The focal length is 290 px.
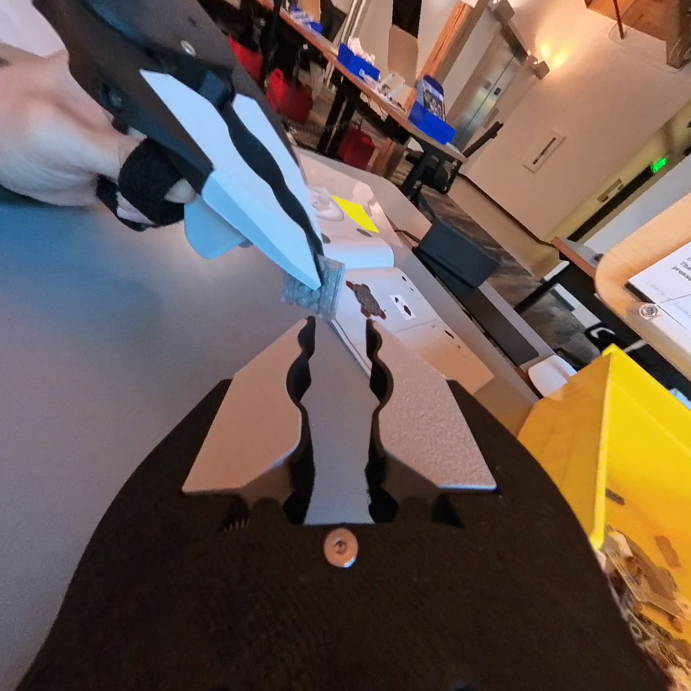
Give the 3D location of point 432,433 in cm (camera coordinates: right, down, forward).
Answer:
(2.3, 2.3, 7.6)

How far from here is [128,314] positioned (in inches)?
7.32

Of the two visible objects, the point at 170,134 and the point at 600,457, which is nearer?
the point at 170,134

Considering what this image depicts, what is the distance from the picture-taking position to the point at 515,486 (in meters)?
0.06

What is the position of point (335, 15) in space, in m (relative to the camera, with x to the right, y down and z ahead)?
(-0.102, -3.291, 2.893)

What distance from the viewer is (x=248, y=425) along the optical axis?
0.256 ft

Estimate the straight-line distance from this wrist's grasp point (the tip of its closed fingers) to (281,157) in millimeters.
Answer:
90

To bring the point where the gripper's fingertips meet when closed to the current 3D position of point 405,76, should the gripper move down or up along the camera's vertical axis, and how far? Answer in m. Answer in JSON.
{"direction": "up", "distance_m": 1.795}

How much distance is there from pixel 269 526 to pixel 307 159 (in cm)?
60.7

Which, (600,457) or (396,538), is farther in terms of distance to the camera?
(600,457)

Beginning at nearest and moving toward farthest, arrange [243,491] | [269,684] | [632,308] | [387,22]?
1. [269,684]
2. [243,491]
3. [632,308]
4. [387,22]

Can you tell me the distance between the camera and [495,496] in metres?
0.06

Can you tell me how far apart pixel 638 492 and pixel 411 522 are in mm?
413

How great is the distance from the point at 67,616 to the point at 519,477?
8.6 centimetres

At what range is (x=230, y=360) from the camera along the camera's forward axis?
0.20 metres

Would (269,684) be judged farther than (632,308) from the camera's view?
No

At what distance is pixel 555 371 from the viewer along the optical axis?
437 millimetres

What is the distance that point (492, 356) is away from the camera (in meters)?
0.38

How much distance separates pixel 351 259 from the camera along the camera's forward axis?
1.158 feet

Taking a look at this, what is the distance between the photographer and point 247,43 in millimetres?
3320

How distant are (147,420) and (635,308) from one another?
432mm

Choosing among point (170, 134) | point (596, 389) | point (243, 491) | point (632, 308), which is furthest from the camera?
point (632, 308)

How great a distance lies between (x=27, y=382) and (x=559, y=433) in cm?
32.5

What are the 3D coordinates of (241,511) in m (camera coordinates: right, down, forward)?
(-0.023, 0.036, 0.063)

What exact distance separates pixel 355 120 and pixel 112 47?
3.92 meters

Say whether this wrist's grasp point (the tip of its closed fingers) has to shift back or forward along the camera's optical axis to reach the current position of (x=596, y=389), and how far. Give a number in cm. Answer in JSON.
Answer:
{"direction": "forward", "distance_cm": 7.3}

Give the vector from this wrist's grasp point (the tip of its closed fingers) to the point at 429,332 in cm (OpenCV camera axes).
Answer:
(10.2, -0.3, 19.2)
